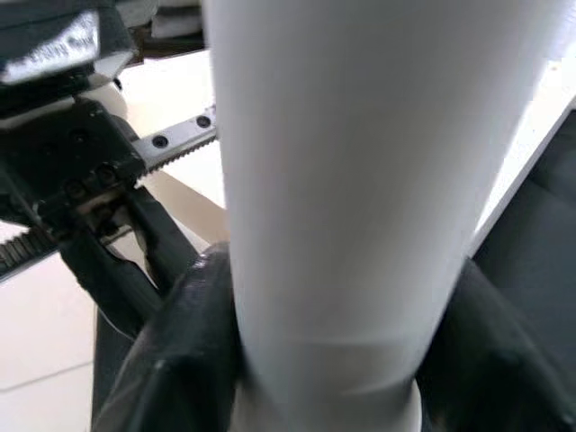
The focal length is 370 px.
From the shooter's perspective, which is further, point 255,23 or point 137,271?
point 137,271

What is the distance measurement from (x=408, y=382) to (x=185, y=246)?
0.091 metres

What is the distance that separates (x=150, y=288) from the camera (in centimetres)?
11.8

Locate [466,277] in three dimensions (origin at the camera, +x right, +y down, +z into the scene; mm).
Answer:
(33, 13, 67)

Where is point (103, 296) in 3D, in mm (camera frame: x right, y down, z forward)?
(-58, 27, 113)

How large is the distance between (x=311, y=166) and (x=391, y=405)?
0.045m

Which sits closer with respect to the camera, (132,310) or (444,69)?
(444,69)

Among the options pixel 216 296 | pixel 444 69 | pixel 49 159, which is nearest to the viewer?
pixel 444 69

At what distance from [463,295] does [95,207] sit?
0.110 m

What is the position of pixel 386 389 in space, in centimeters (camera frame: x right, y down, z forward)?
(1.6, 3.0, 6.0)

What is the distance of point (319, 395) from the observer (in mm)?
59

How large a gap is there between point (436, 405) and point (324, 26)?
0.063 metres

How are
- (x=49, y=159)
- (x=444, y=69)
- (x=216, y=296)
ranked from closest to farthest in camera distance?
1. (x=444, y=69)
2. (x=216, y=296)
3. (x=49, y=159)

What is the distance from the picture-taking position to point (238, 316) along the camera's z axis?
6.1cm

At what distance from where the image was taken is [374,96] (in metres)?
0.043

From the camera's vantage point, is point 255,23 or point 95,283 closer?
point 255,23

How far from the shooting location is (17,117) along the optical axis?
0.349 ft

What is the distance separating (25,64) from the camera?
78 mm

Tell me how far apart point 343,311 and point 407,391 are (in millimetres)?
25

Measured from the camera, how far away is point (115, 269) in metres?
0.115

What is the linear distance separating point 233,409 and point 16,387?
0.144 meters

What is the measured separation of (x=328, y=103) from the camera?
45mm

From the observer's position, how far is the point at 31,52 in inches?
3.05
